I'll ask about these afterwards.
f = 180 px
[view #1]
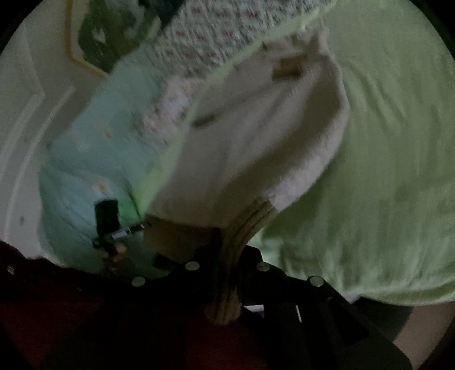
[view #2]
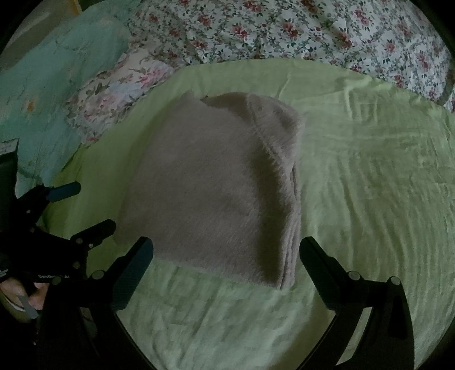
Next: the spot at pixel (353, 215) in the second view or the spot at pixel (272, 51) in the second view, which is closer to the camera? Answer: The spot at pixel (353, 215) in the second view.
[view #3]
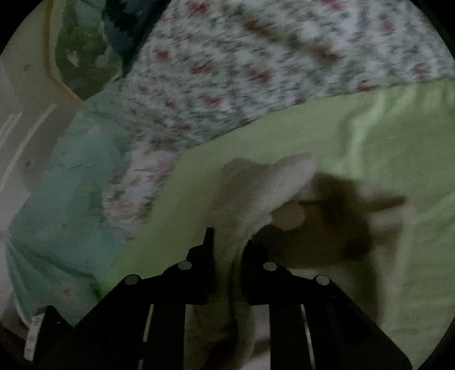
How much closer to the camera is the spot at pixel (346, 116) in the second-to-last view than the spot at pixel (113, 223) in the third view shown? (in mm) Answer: 321 mm.
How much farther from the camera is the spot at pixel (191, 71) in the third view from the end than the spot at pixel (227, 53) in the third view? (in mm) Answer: 459 mm.
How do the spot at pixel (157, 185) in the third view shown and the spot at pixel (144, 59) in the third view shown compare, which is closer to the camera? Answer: The spot at pixel (144, 59) in the third view shown.
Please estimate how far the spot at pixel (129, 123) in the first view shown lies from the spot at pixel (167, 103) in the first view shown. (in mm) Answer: Approximately 200 mm.
